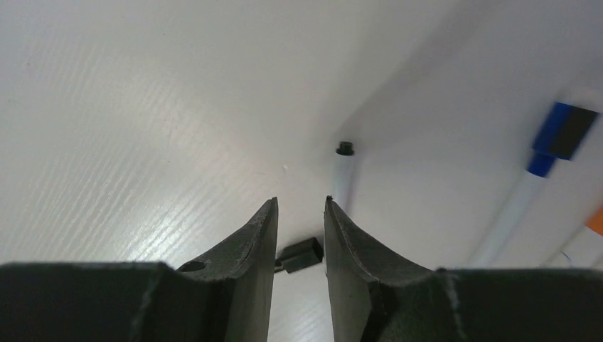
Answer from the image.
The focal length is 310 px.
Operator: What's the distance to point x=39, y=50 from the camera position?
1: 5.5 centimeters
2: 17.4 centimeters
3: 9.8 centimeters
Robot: 2
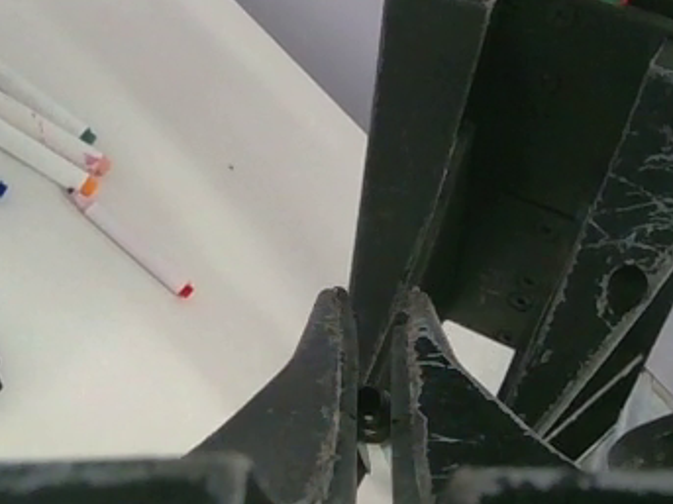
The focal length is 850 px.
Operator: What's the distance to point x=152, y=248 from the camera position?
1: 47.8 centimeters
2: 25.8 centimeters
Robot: 1
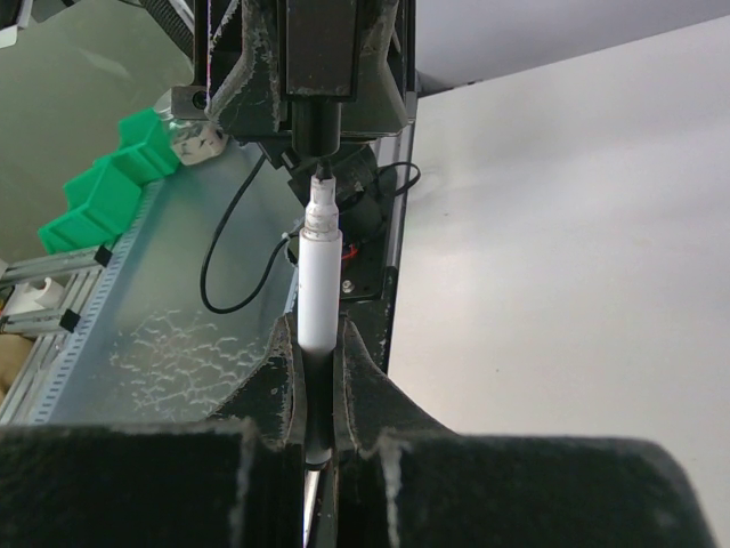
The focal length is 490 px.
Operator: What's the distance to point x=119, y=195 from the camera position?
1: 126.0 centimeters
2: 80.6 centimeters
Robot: 2
